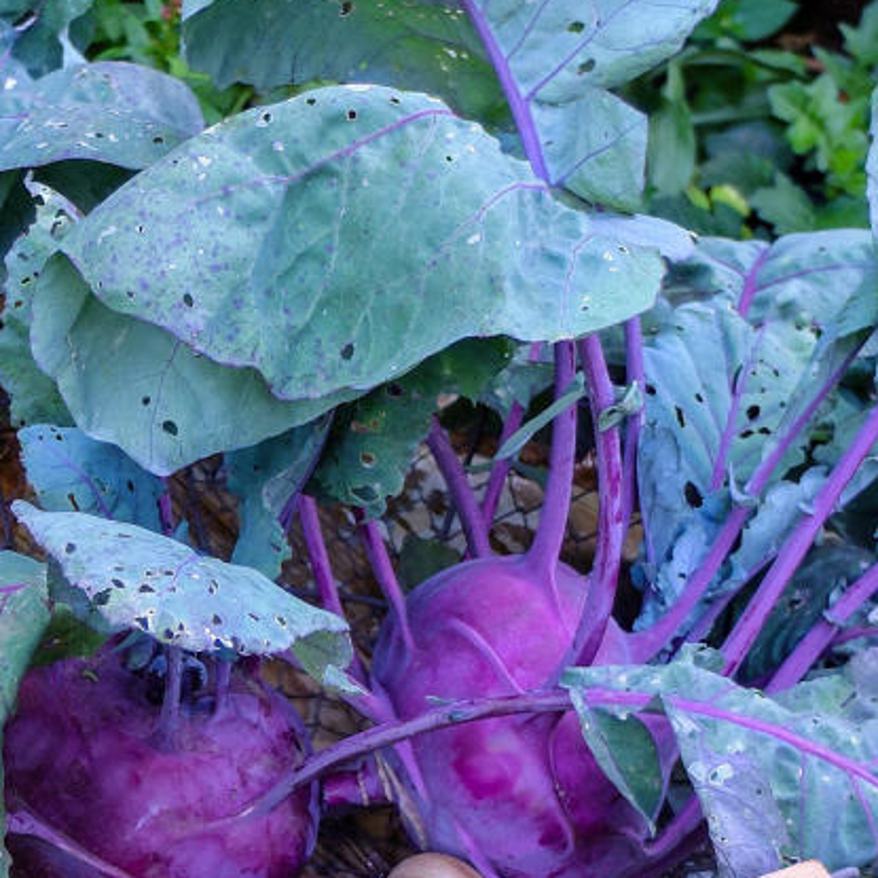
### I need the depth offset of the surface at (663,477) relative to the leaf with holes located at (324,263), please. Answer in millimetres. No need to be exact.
Measured from the camera, the surface at (663,477) sits behind the leaf with holes located at (324,263) by 144mm.

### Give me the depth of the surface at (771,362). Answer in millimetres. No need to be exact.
The surface at (771,362) is at a depth of 912mm.

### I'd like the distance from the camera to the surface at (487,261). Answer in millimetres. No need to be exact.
The distance between the lens and the surface at (487,261) is 761mm.

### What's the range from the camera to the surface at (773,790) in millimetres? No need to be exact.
The surface at (773,790) sits 787mm from the camera.

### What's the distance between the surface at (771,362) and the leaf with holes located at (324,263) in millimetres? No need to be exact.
Going straight from the surface at (771,362) to the leaf with holes located at (324,263) covers 202mm.

